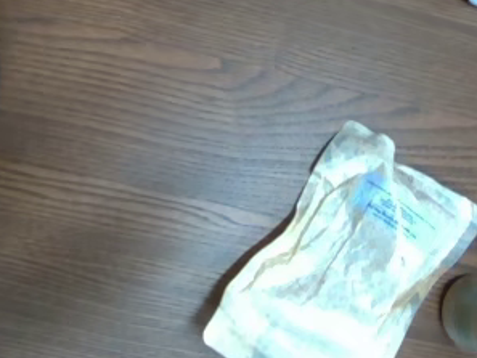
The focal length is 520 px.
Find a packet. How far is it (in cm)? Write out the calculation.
Pixel: (325, 296)
Edges: (283, 232), (410, 322)
Size in the image = √((410 − 283)² + (322 − 232)²) = 156 px
Real size ≈ 12.3 cm
Distance from the camera = focal length × real size ÷ size in the image = 520 × 12.3 ÷ 156 = 41.0 cm
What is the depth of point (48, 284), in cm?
41.0
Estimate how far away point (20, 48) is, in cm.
43.2
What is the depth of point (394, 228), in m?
0.420
